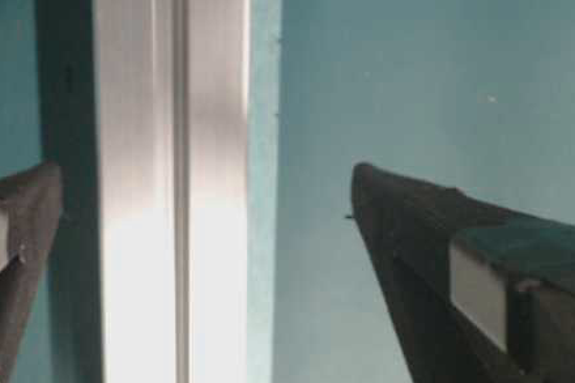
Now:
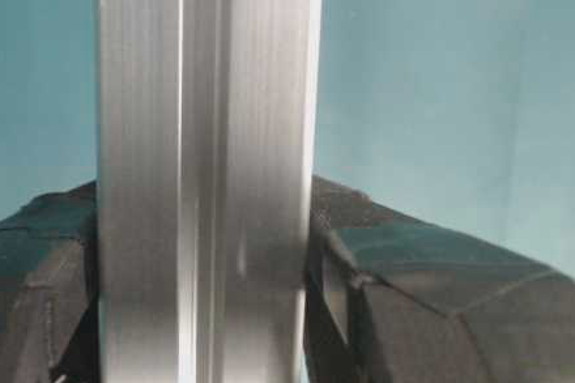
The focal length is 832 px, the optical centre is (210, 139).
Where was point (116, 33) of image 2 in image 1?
moved
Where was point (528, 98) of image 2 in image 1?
out of view
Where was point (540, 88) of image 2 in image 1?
out of view
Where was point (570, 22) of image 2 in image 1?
out of view
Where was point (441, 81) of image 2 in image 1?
out of view
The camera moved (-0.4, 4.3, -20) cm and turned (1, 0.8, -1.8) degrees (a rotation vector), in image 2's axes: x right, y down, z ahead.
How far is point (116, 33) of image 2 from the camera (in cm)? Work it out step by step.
In image 1: it moved, so can't triangulate
Estimated depth ≈ 11.2 cm
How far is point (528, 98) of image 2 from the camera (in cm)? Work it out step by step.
In image 1: out of view, so can't triangulate
Estimated depth ≈ 41.4 cm
